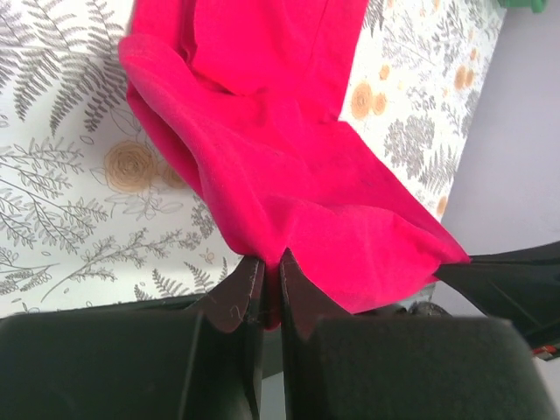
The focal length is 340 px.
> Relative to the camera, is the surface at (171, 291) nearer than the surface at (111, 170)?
no
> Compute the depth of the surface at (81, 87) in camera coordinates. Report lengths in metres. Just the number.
0.224
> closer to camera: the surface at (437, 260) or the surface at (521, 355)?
surface at (521, 355)
